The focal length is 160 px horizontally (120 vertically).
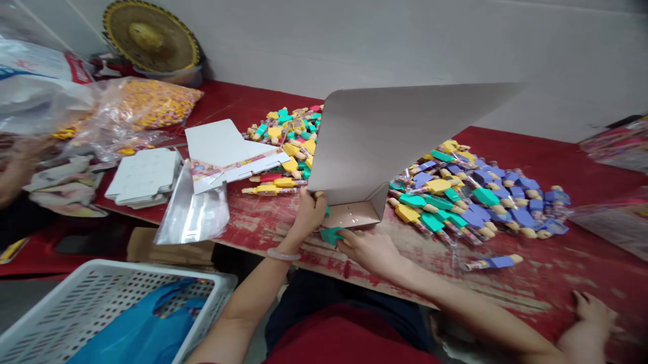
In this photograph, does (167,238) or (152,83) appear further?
(152,83)

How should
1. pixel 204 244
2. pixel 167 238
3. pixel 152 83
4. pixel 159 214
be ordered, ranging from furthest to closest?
pixel 152 83 > pixel 204 244 > pixel 159 214 > pixel 167 238

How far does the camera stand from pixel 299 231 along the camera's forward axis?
30.9 cm

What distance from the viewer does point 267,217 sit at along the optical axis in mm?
506

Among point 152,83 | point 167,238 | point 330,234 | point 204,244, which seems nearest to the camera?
point 330,234

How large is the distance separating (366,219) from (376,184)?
16.6 centimetres

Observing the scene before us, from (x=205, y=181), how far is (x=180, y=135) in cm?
46.7

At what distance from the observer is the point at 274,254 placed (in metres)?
0.307

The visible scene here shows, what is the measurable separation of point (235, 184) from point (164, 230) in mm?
246

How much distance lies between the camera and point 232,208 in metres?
0.518

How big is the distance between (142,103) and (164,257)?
0.898 m

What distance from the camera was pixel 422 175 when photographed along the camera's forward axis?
0.634 m

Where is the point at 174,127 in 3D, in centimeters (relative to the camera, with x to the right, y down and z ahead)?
(-67.8, -34.4, 74.6)

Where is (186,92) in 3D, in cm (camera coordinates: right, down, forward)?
(-67.9, -61.1, 81.4)

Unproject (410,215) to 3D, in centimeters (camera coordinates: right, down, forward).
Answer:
(29.6, 14.4, 51.9)

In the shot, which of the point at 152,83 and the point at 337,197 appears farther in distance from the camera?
the point at 152,83

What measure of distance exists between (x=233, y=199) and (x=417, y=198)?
0.618 metres

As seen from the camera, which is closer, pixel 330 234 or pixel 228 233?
pixel 330 234

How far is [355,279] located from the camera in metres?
0.412

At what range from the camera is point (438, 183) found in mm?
541

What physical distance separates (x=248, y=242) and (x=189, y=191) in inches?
11.55

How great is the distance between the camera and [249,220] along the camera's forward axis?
0.497 meters

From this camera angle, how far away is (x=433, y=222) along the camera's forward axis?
19.97 inches
